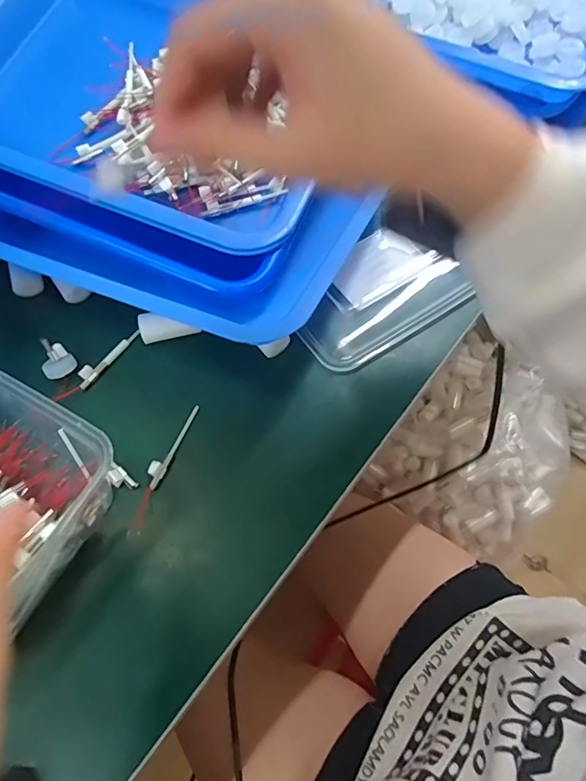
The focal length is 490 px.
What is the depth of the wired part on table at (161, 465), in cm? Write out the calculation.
Edge pixels: (195, 405), (131, 534)
True span ≈ 9.0 cm
Apparent span = √((195 − 131)² + (534 − 405)²) = 144 px
Depth = focal length × true span ÷ apparent span = 490 × 9.0 ÷ 144 = 30.6 cm
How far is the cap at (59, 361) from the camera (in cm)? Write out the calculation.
Edge pixels: (58, 342), (58, 380)
True span ≈ 2.5 cm
Apparent span = 380 − 342 = 38 px
Depth = focal length × true span ÷ apparent span = 490 × 2.5 ÷ 38 = 32.2 cm
